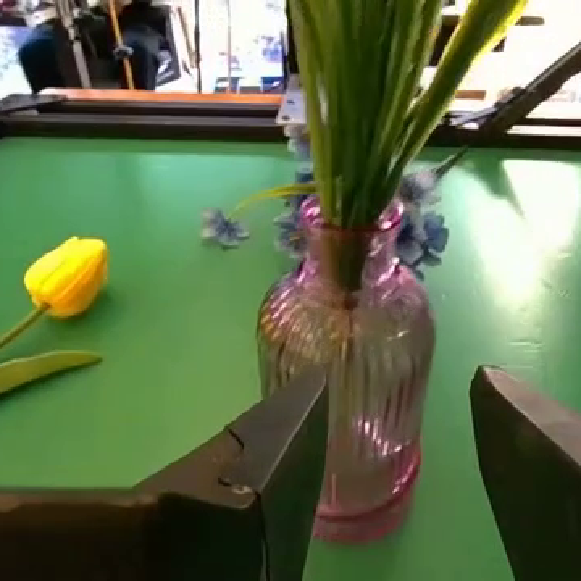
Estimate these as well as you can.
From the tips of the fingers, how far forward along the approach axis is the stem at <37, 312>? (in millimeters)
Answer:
165 mm
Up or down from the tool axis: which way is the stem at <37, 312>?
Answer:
Down
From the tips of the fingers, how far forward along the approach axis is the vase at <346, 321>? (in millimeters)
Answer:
44 mm
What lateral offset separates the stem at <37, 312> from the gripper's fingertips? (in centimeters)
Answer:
Left by 18.3 cm
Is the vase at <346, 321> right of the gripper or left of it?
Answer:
Left
